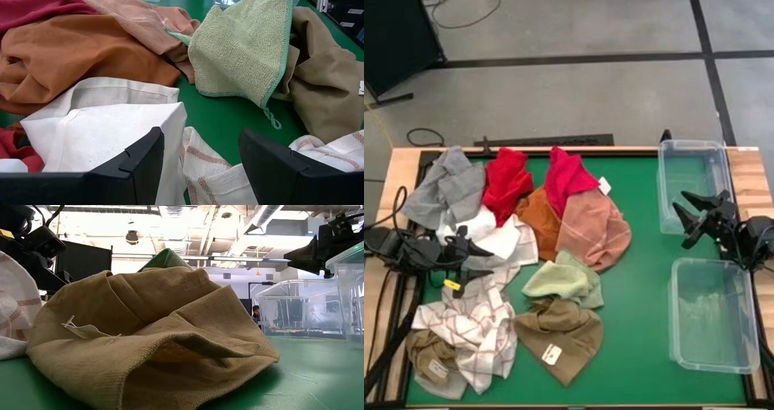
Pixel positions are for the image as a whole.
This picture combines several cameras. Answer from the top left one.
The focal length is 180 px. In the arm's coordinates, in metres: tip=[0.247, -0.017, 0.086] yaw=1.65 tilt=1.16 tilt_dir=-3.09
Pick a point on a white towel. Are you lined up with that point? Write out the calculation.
White towel: pixel (108, 125)
Going straight down, the gripper lands at: (190, 191)
Gap right in the image ~ -0.070 m
Gap up in the image ~ 0.032 m
Image right, in the arm's axes = (cos(yaw), sin(yaw)) = (cos(1.65), sin(1.65)) = (-0.079, 0.997)
Image up, in the arm's axes = (-sin(yaw), cos(yaw)) = (-0.997, -0.079)
Move = gap right * image right + gap up * image up = -0.070 * (-0.079, 0.997) + 0.032 * (-0.997, -0.079) = (-0.026, -0.072) m
Target = tip + move = (0.247, -0.017) + (-0.026, -0.072) = (0.221, -0.089) m
Length of the move = sqrt((-0.026)**2 + (-0.072)**2) = 0.077 m
Lined up (within 0.02 m)? 0.077 >= 0.02, so no
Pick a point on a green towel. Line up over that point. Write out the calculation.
Green towel: pixel (242, 52)
Going straight down, the gripper lands at: (190, 191)
Gap right in the image ~ 0.055 m
Gap up in the image ~ 0.123 m
Image right, in the arm's axes = (cos(yaw), sin(yaw)) = (cos(1.65), sin(1.65)) = (-0.079, 0.997)
Image up, in the arm's axes = (-sin(yaw), cos(yaw)) = (-0.997, -0.079)
Move = gap right * image right + gap up * image up = 0.055 * (-0.079, 0.997) + 0.123 * (-0.997, -0.079) = (-0.127, 0.045) m
Target = tip + move = (0.247, -0.017) + (-0.127, 0.045) = (0.120, 0.028) m
Length of the move = sqrt((-0.127)**2 + 0.045**2) = 0.135 m
Lined up to begin with (within 0.02 m)? 0.135 >= 0.02, so no
